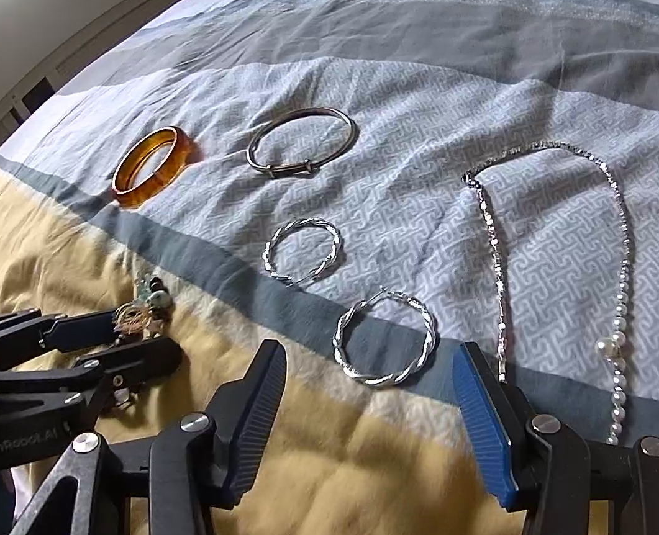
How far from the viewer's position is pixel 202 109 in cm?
29.4

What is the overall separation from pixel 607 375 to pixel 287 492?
4.79 inches

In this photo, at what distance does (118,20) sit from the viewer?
3.723ft

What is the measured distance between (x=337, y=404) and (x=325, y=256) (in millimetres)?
69

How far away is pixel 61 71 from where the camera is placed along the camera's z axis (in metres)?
1.039

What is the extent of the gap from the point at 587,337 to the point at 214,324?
0.509 feet

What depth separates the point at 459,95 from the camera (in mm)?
212

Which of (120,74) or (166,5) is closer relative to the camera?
(120,74)

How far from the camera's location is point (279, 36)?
34.6 cm

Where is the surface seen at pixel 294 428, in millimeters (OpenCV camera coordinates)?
(-14, 60, 135)

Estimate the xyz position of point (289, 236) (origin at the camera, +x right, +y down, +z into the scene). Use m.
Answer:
(-0.020, -0.015, 0.190)

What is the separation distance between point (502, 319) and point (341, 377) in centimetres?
6.4

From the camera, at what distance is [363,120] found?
0.741ft

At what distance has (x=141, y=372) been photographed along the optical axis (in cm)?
14.9

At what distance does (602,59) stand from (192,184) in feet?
0.983

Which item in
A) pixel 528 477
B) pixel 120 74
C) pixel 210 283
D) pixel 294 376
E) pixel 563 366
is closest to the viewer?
pixel 528 477

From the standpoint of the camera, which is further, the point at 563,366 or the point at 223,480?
the point at 563,366

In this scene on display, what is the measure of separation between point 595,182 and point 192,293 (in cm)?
20.5

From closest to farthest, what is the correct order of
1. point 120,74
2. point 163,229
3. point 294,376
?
1. point 294,376
2. point 163,229
3. point 120,74

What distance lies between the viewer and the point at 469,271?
147 millimetres

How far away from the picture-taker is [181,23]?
0.595 meters

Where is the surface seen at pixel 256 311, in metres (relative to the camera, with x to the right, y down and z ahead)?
(-0.033, 0.020, 0.169)
